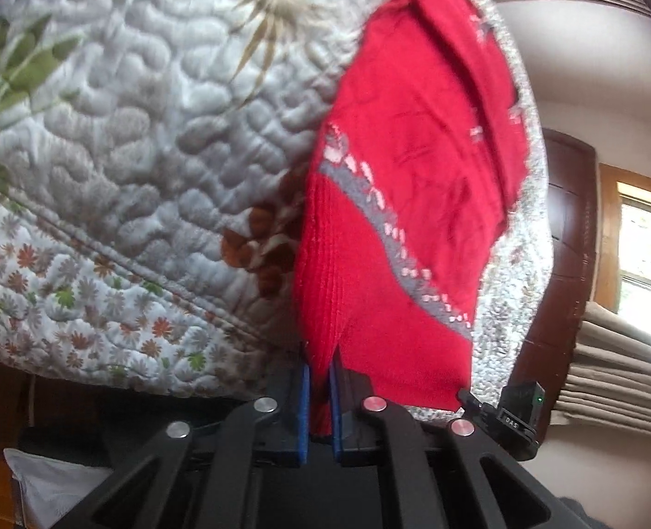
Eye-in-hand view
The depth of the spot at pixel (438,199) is 28 centimetres.
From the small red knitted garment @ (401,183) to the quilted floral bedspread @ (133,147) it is 21 centimetres.
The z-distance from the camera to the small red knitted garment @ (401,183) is 23 centimetres.
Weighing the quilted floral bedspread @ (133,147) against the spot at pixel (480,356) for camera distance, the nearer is the quilted floral bedspread @ (133,147).
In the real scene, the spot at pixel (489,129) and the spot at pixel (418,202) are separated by 21 centimetres, point to point.
